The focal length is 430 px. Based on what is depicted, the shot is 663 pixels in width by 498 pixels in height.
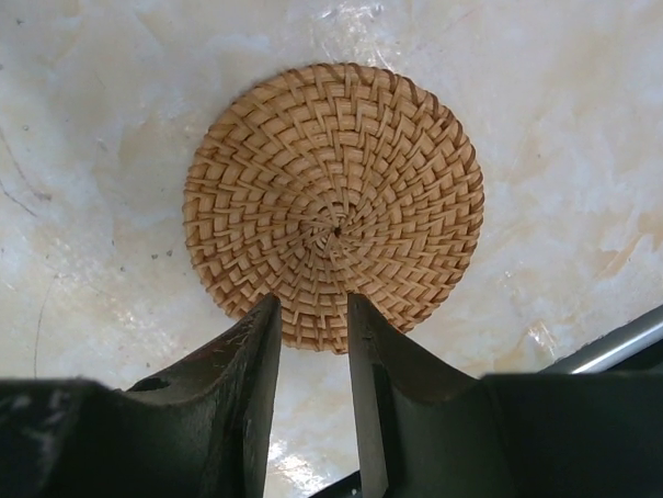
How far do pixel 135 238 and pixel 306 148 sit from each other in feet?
0.22

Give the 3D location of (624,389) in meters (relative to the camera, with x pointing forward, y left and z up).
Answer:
(0.034, -0.024, -0.011)

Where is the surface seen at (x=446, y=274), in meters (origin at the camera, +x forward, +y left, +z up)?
(0.167, -0.044, -0.010)

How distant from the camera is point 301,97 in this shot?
0.450 feet

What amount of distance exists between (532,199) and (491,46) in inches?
2.28

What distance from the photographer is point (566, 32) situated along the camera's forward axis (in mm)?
143

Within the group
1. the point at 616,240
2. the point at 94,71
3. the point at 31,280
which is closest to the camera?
the point at 94,71

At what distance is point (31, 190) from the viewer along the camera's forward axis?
5.53 inches

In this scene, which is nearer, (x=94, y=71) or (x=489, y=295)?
(x=94, y=71)

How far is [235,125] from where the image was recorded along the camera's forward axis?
13.8 centimetres

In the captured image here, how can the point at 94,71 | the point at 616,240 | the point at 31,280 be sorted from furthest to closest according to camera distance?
1. the point at 616,240
2. the point at 31,280
3. the point at 94,71

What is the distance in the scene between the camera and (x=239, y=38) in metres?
0.13

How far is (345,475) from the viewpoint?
20.7 centimetres

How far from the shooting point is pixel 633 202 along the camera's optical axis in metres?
0.17

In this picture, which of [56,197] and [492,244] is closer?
[56,197]

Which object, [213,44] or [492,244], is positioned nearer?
[213,44]

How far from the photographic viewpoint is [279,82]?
0.14 metres

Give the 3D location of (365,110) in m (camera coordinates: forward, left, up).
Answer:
(0.140, -0.011, 0.045)

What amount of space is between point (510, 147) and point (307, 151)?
0.07m

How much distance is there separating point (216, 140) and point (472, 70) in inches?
3.48

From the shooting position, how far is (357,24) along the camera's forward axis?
0.13 metres

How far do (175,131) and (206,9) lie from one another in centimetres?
3.8

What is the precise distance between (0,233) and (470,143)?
166 mm
